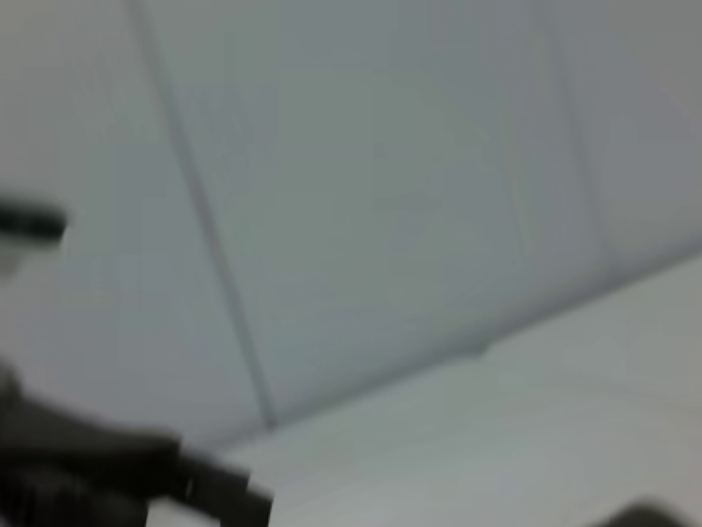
How far does the camera sit from the surface at column 606, row 178? Roughly is fine.
Answer:
110 cm
Give me the range from the camera to the surface at column 262, row 415. Roughly is fine.
Answer:
96 cm
What depth would a depth sensor at the camera report for the surface at column 382, row 415? Roughly is fine.
Answer:
91 cm
Please report the distance between the lens and the surface at column 143, row 286. Roughly is fine.
Answer:
91 cm
